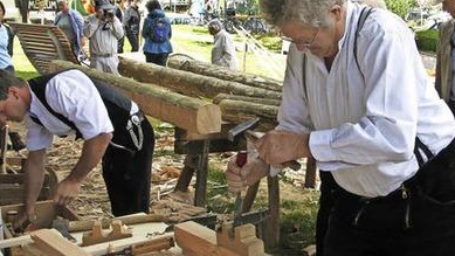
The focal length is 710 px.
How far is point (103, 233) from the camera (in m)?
2.26
